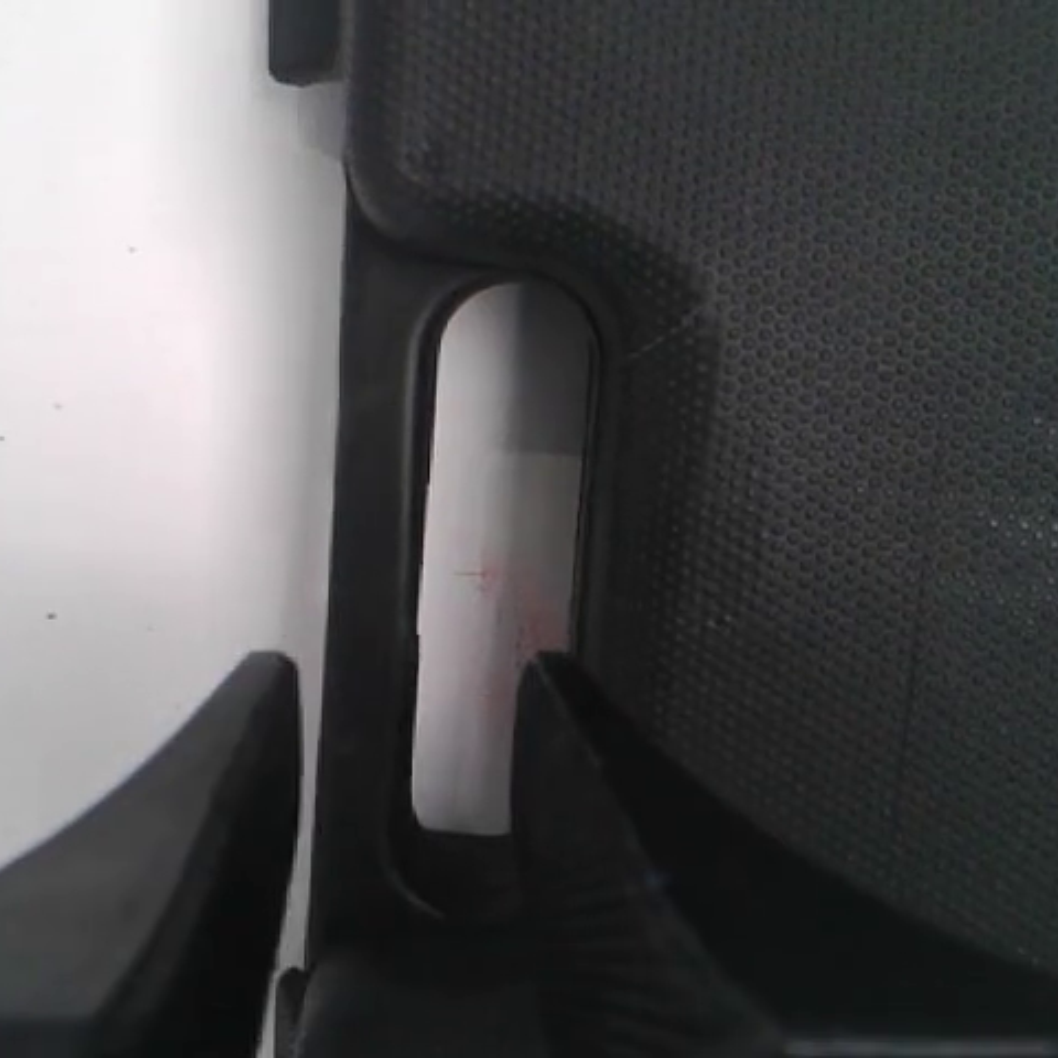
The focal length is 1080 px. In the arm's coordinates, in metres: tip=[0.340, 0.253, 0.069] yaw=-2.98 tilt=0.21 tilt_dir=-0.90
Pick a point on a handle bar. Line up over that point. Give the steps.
Handle bar: at (366, 505)
Spot straight below the gripper: (429, 654)
Gap right in the image ≈ -0.009 m
Gap up in the image ≈ 0.023 m
Image right, in the arm's axes = (cos(yaw), sin(yaw)) = (cos(-2.98), sin(-2.98)) = (-0.987, -0.161)
Image up, in the arm's axes = (-sin(yaw), cos(yaw)) = (0.161, -0.987)
Move = gap right × image right + gap up × image up = -0.009 × (-0.987, -0.161) + 0.023 × (0.161, -0.987) = (0.013, -0.021) m
Goal = tip + move = (0.340, 0.253) + (0.013, -0.021) = (0.353, 0.232) m
Length of the move = √(0.013² + (-0.021)²) = 0.025 m
Lined up already (within 0.02 m)? 0.025 ≥ 0.02, so no
